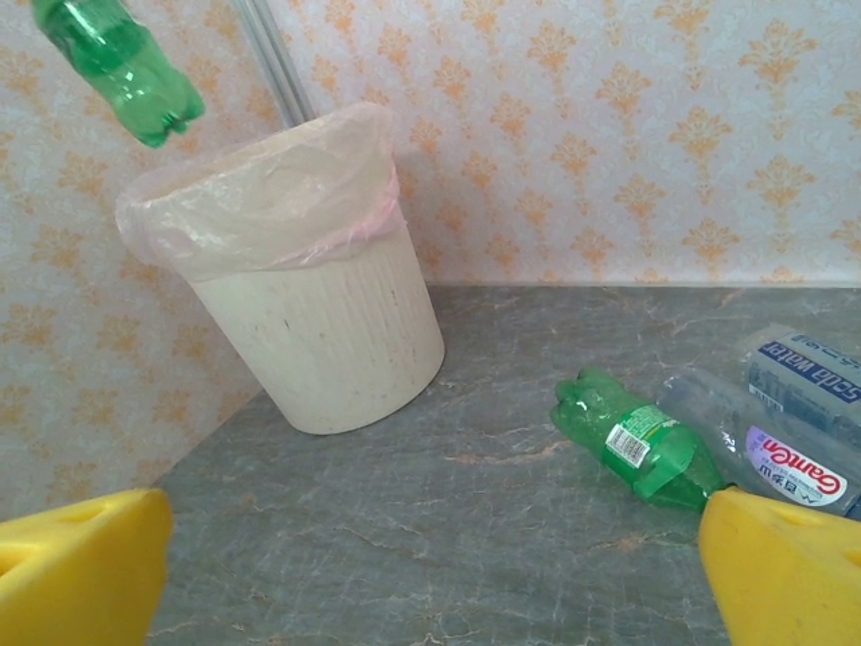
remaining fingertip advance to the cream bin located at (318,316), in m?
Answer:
0.390m
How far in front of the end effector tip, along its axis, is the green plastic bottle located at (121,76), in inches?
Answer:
14.1in
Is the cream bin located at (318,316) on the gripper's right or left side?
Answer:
left
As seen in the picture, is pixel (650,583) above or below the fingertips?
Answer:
below
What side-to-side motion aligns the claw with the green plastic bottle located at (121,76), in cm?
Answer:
left 23.3cm
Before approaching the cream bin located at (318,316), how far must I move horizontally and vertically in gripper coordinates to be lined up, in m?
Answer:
left 0.114m, then down 0.149m
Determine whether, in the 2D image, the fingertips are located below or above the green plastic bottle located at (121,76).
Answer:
below
